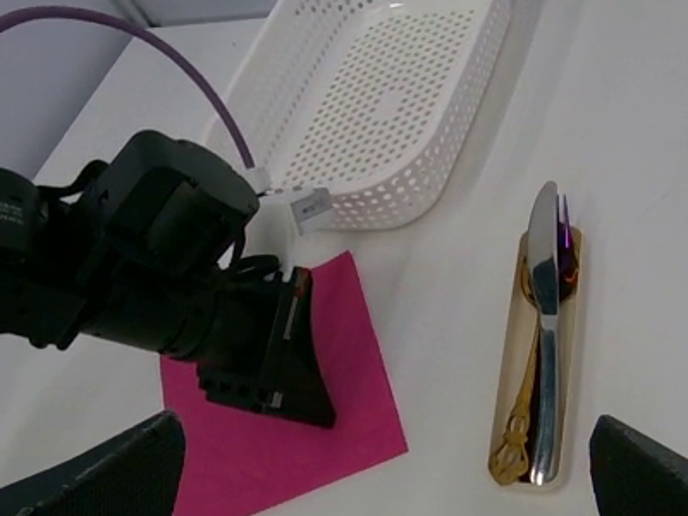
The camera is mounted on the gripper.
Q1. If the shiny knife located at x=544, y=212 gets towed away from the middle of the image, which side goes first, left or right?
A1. right

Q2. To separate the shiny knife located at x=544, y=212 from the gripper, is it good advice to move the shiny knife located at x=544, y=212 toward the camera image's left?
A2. no

